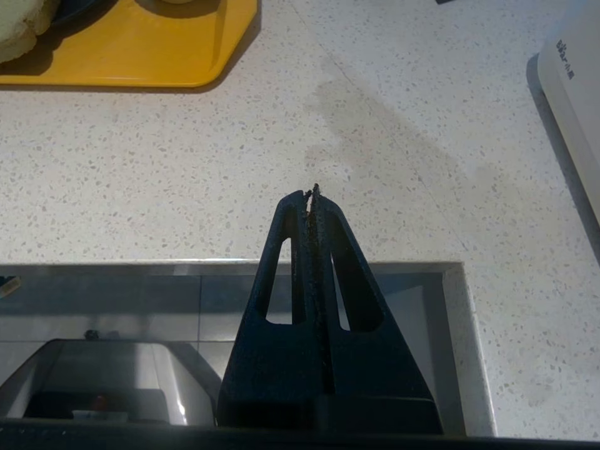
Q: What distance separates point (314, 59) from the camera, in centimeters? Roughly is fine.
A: 35 centimeters
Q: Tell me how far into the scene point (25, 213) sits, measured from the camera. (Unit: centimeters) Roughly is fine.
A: 28 centimeters
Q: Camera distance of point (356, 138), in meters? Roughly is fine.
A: 0.33 meters
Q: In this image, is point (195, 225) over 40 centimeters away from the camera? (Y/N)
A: N
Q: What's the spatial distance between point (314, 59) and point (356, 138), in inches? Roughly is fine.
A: 3 inches
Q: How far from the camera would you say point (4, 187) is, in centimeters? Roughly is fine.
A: 29 centimeters
